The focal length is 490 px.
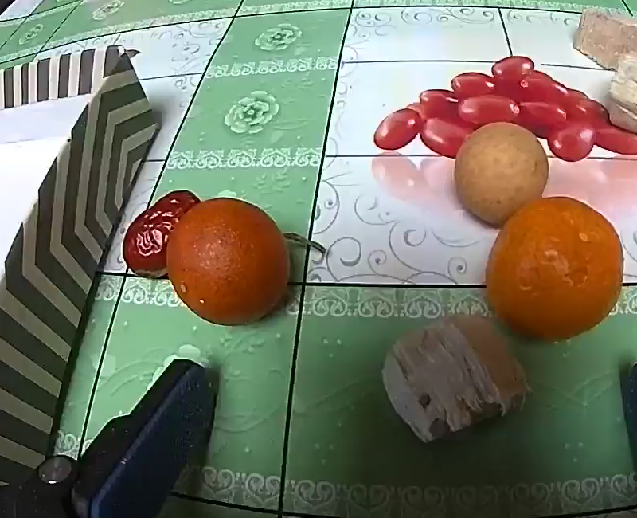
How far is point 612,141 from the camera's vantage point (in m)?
0.14

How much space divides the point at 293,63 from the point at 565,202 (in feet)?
0.42

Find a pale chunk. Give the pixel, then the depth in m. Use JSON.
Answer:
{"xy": [455, 377], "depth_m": 0.090}

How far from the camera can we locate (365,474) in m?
0.10

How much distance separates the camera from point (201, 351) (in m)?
0.13

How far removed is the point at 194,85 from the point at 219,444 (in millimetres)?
140

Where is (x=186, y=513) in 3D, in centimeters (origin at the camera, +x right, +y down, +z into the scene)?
(-3.4, 6.1, 10.5)

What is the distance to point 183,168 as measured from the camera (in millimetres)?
165

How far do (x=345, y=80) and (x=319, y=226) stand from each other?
67 mm

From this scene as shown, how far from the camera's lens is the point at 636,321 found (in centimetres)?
10.8

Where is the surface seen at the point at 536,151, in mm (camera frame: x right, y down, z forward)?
(57, -28, 117)

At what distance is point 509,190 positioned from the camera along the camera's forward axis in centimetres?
11.6

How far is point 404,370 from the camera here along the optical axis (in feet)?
0.31

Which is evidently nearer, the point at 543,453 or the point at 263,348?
the point at 543,453

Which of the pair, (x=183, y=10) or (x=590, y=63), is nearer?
(x=590, y=63)

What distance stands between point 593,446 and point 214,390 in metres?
0.09

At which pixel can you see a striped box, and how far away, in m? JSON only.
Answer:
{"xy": [51, 248], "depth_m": 0.126}

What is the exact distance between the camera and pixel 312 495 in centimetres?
10.3

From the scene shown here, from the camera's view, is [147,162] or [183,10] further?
[183,10]
